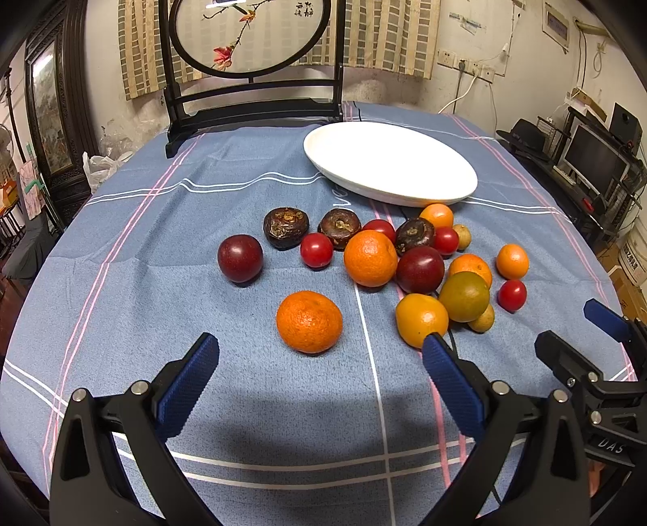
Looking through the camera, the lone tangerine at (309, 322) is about 14.8cm away.
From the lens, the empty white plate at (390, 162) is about 35.0cm away.
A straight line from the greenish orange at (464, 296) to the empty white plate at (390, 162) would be 26.9cm long.
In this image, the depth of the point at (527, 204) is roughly 31.0cm.
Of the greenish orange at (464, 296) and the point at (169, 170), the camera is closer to the greenish orange at (464, 296).
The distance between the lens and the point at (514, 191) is 33.5cm.
